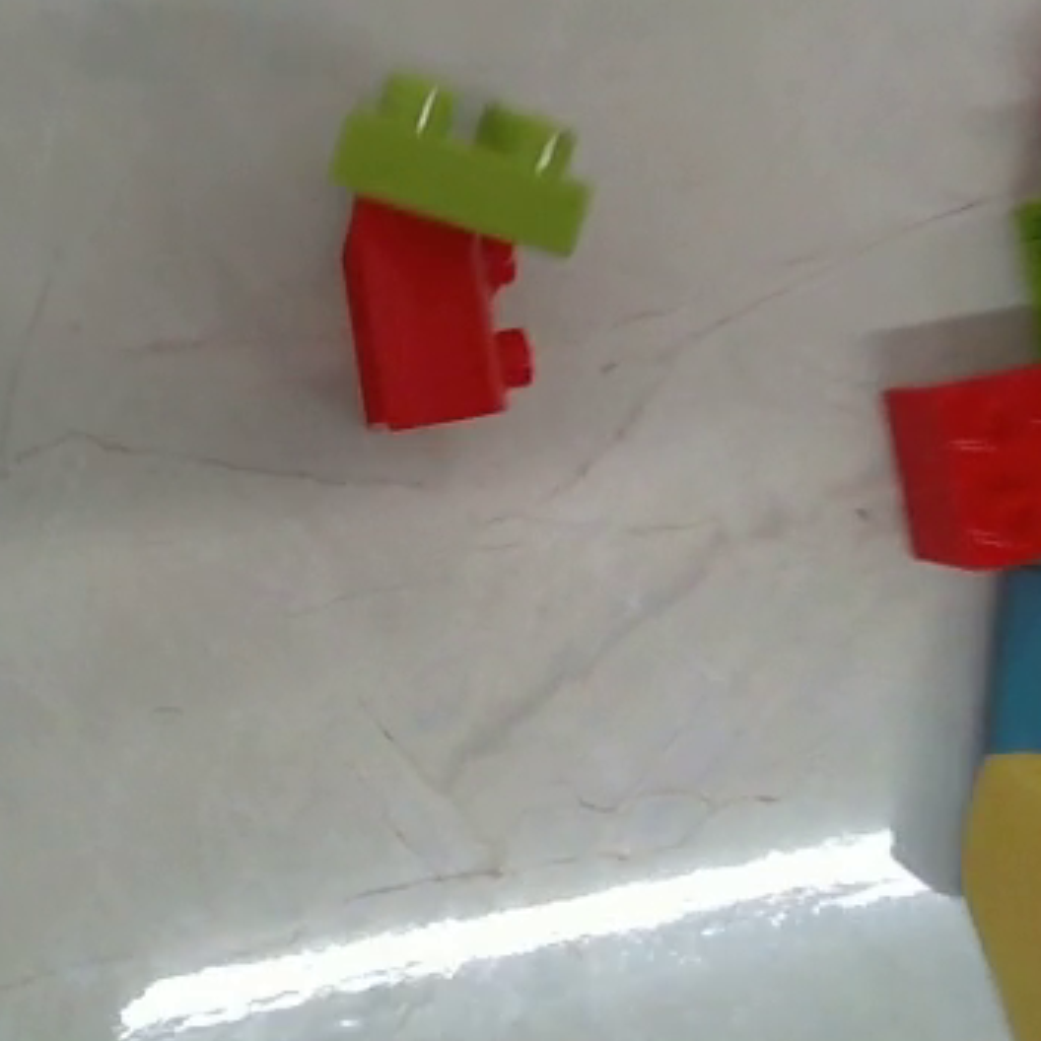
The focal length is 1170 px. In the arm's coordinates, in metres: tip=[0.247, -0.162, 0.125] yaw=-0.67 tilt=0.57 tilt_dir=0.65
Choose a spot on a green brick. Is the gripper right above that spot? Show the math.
Green brick: at (465, 170)
Where the gripper would land: (355, 649)
Offset right in the picture ~ 0.008 m
Offset up in the picture ~ 0.065 m
Picture right, in the arm's axes = (cos(yaw), sin(yaw)) = (cos(-0.67), sin(-0.67)) = (0.784, -0.621)
Picture up, in the arm's axes = (-sin(yaw), cos(yaw)) = (0.621, 0.784)
Move = offset right * picture right + offset up * picture up = 0.008 * (0.784, -0.621) + 0.065 * (0.621, 0.784) = (0.047, 0.046) m
Target = tip + move = (0.247, -0.162) + (0.047, 0.046) = (0.294, -0.116) m
Length of the move = sqrt(0.047**2 + 0.046**2) = 0.066 m
Lined up (within 0.02 m)? 0.066 >= 0.02, so no
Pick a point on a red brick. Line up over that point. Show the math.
Red brick: at (430, 323)
Where the gripper would land: (355, 649)
Offset right in the picture ~ 0.006 m
Offset up in the picture ~ 0.050 m
Picture right, in the arm's axes = (cos(yaw), sin(yaw)) = (cos(-0.67), sin(-0.67)) = (0.784, -0.621)
Picture up, in the arm's axes = (-sin(yaw), cos(yaw)) = (0.621, 0.784)
Move = offset right * picture right + offset up * picture up = 0.006 * (0.784, -0.621) + 0.050 * (0.621, 0.784) = (0.036, 0.035) m
Target = tip + move = (0.247, -0.162) + (0.036, 0.035) = (0.283, -0.127) m
Length of the move = sqrt(0.036**2 + 0.035**2) = 0.050 m
Lined up already (within 0.02 m)? 0.050 >= 0.02, so no
